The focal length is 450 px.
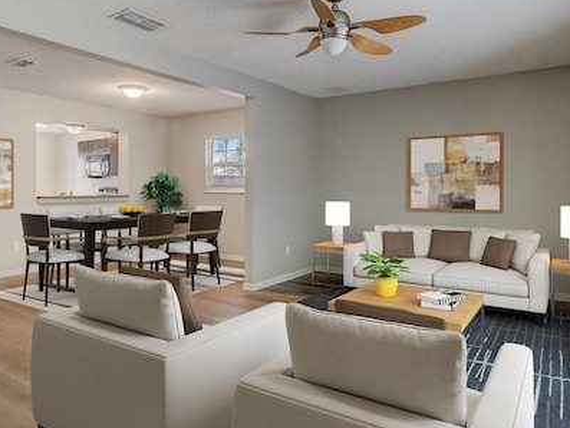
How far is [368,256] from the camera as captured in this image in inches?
134

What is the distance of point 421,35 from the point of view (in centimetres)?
394

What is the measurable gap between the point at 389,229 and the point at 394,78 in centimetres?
181

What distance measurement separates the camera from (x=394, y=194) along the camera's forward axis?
238 inches

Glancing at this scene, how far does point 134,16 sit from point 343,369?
3192mm

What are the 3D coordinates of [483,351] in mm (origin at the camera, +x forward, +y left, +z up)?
(3470, -1470, -1017)

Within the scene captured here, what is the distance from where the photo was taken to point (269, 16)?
11.4 ft

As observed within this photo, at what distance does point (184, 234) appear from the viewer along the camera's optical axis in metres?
5.71

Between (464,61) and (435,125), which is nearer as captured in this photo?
(464,61)

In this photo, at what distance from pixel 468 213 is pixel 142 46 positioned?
414 centimetres

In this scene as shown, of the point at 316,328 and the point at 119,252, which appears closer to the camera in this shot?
the point at 316,328

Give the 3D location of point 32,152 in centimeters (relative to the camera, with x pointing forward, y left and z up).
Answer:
(627, 367, 89)

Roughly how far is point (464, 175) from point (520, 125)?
812 mm

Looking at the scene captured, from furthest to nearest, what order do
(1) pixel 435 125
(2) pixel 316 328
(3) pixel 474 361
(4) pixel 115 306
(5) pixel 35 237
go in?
(1) pixel 435 125 > (5) pixel 35 237 > (3) pixel 474 361 > (4) pixel 115 306 > (2) pixel 316 328

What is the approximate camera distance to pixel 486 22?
3648mm

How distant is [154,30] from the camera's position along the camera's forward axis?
147 inches

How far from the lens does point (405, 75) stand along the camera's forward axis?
5258mm

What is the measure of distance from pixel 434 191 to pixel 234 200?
11.1 feet

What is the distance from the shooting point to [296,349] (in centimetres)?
142

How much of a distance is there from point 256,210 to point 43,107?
3670mm

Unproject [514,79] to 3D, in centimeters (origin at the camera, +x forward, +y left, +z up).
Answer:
(522, -262, 155)

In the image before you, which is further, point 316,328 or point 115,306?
point 115,306

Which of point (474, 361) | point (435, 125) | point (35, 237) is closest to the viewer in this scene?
point (474, 361)
